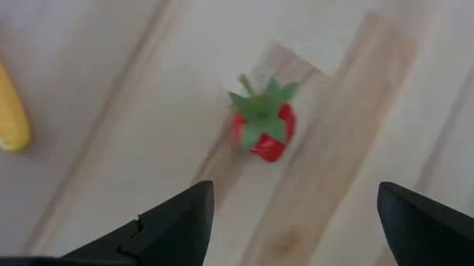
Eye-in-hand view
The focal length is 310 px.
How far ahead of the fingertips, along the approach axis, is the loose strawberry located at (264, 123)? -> roughly 3.8cm
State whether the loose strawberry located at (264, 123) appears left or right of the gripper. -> left
